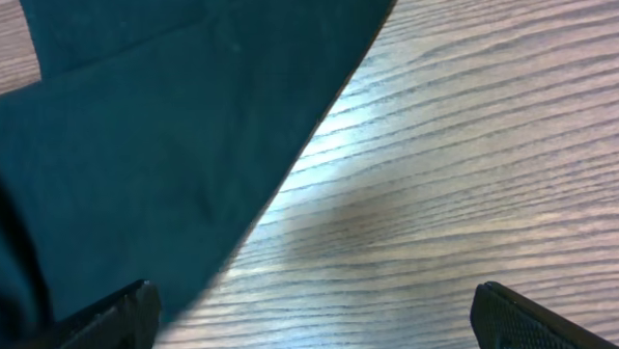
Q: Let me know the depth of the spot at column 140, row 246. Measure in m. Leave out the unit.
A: 0.233
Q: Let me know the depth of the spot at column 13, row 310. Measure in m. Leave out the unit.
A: 0.241
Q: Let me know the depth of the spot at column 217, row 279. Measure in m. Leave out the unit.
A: 0.228
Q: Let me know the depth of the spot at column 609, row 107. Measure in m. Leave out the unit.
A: 0.203
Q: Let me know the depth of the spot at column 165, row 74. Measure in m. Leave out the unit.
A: 0.229
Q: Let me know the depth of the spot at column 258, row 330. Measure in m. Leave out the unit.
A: 0.226
